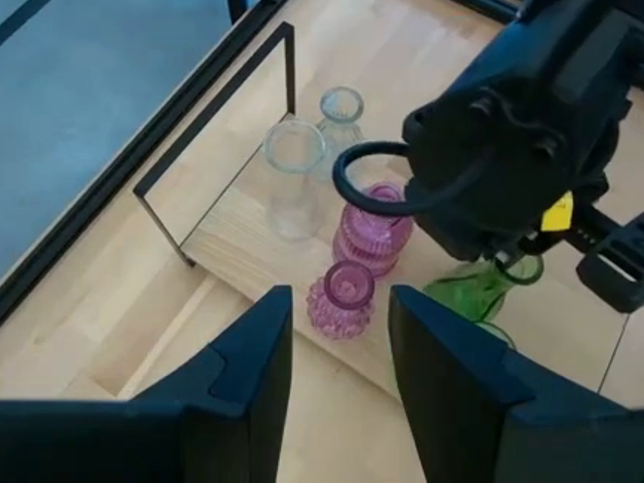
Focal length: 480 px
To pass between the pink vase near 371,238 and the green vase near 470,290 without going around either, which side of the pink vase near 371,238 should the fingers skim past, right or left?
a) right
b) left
a
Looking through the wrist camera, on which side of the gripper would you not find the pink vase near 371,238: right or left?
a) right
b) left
b
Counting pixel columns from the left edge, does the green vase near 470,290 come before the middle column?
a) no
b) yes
a
